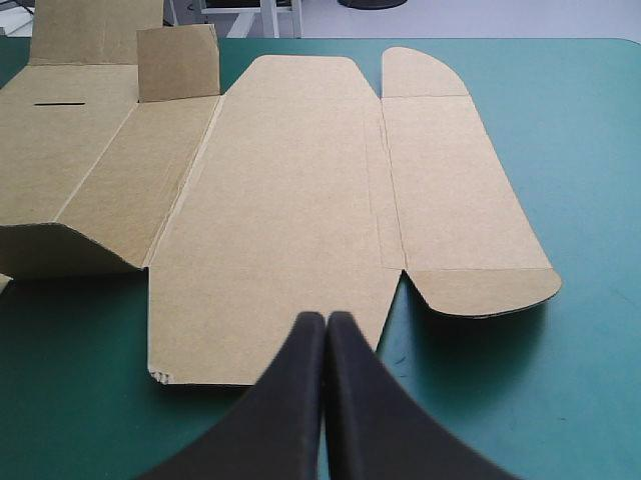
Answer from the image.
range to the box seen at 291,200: 423mm
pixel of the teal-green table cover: 591,140
